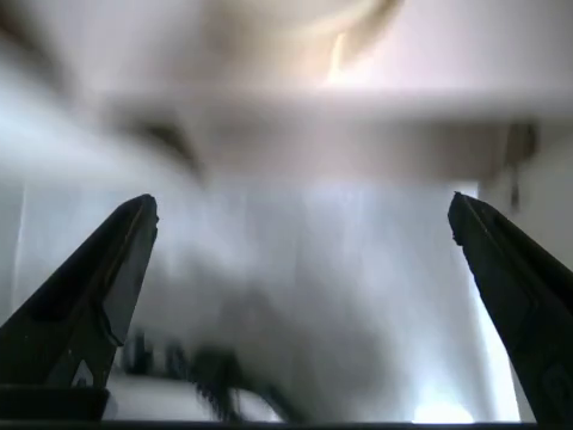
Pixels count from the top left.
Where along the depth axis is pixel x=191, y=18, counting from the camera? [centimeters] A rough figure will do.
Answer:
33 cm
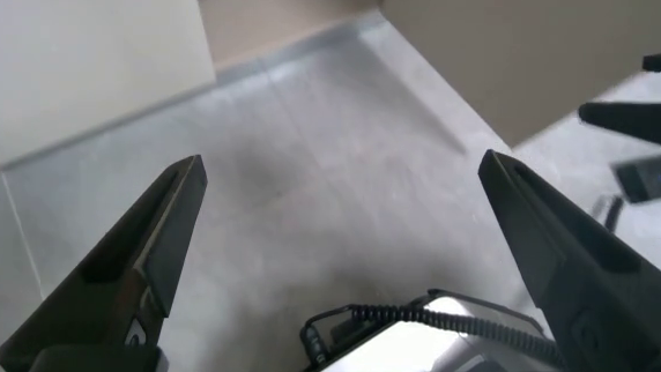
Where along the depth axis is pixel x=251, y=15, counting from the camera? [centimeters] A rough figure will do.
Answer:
68 cm
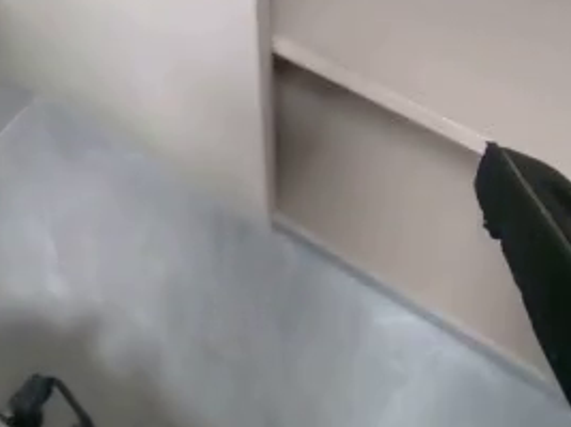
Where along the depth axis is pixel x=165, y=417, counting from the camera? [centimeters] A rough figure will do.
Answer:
78 cm
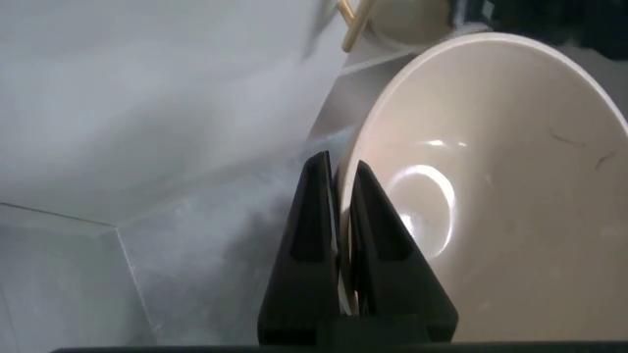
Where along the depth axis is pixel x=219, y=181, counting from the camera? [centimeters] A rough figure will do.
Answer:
68 cm
